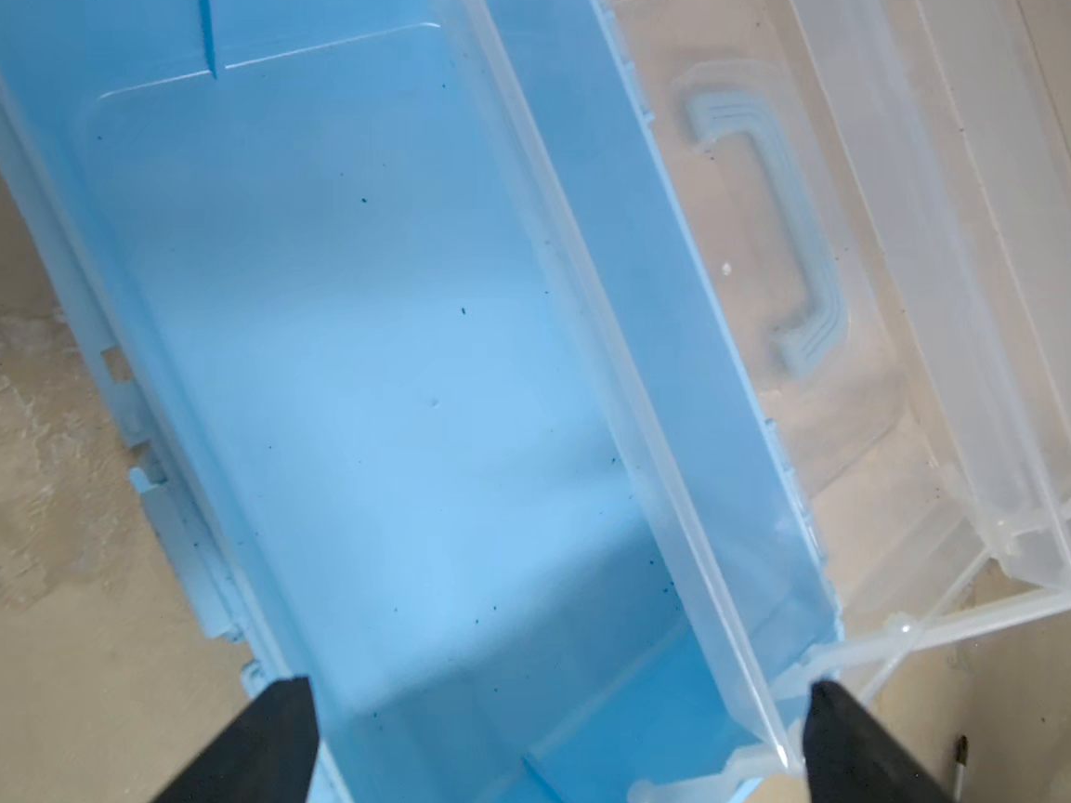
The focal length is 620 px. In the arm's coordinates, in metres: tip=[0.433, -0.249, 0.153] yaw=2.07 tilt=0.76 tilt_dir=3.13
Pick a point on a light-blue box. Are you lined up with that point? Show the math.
Light-blue box: pixel (327, 307)
Spot straight below the gripper: (382, 591)
Error right in the picture: about -0.023 m
Error up in the picture: about 0.089 m
Picture right, in the arm's axes = (cos(yaw), sin(yaw)) = (cos(2.07), sin(2.07)) = (-0.479, 0.878)
Picture up, in the arm's axes = (-sin(yaw), cos(yaw)) = (-0.878, -0.479)
Move = error right * picture right + error up * picture up = -0.023 * (-0.479, 0.878) + 0.089 * (-0.878, -0.479) = (-0.067, -0.063) m
Goal = tip + move = (0.433, -0.249) + (-0.067, -0.063) = (0.366, -0.312) m
Length of the move = sqrt((-0.067)^2 + (-0.063)^2) = 0.092 m
Lined up (within 0.02 m)? 0.092 >= 0.02, so no
